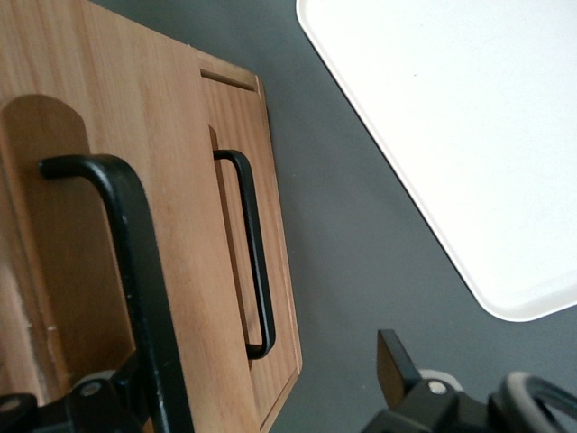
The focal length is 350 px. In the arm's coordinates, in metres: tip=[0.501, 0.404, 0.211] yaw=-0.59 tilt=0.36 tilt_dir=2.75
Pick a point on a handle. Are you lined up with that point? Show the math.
Handle: at (255, 351)
Going straight down, the gripper lands at: (360, 225)
Offset right in the picture: about -0.061 m
Offset up in the picture: about -0.080 m
Picture right, in the arm's axes = (cos(yaw), sin(yaw)) = (cos(-0.59), sin(-0.59)) = (0.831, -0.556)
Picture up, in the arm's axes = (-sin(yaw), cos(yaw)) = (0.556, 0.831)
Move = offset right * picture right + offset up * picture up = -0.061 * (0.831, -0.556) + (-0.080) * (0.556, 0.831) = (-0.095, -0.033) m
Goal = tip + move = (0.501, 0.404) + (-0.095, -0.033) = (0.406, 0.371) m
Length of the move = sqrt((-0.095)^2 + (-0.033)^2) = 0.101 m
Lined up (within 0.02 m)? 0.101 >= 0.02, so no
